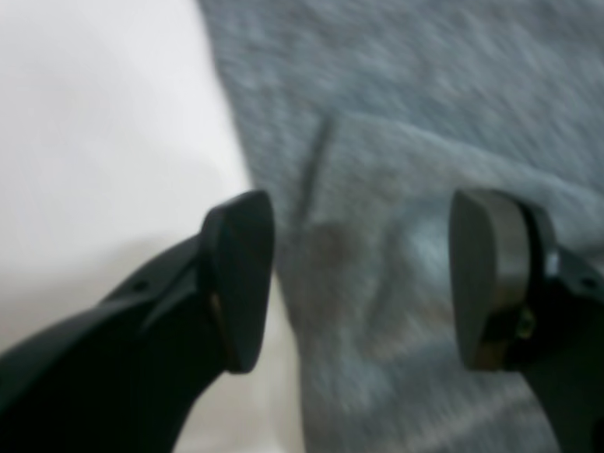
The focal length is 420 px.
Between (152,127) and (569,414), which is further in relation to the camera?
(152,127)

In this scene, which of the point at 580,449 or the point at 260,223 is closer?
the point at 580,449

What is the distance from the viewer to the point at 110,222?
0.232m

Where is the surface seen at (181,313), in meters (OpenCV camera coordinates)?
(-0.021, 0.016, 0.081)

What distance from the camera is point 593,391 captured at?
6.4 centimetres

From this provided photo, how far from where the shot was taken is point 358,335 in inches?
6.97

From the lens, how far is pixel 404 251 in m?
0.166

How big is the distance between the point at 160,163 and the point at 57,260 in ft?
0.293

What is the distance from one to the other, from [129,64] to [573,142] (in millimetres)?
198

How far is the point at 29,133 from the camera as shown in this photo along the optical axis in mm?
252

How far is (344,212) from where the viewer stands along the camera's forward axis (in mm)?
176

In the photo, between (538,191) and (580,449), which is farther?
(538,191)

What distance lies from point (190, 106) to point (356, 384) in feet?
0.477

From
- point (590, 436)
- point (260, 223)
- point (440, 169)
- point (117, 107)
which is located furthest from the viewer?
point (117, 107)

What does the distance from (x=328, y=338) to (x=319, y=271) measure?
3.0cm

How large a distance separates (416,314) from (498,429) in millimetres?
56

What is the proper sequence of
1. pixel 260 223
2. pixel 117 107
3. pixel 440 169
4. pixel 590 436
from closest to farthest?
pixel 590 436 < pixel 260 223 < pixel 440 169 < pixel 117 107

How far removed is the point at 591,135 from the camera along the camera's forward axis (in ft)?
0.446

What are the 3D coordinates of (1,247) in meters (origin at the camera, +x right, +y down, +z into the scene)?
(-0.169, 0.013, 0.273)

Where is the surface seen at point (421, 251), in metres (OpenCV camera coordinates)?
(0.048, 0.010, 0.162)

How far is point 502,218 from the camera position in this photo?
0.078 meters

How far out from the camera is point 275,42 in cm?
18.5

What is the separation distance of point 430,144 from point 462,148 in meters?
0.013
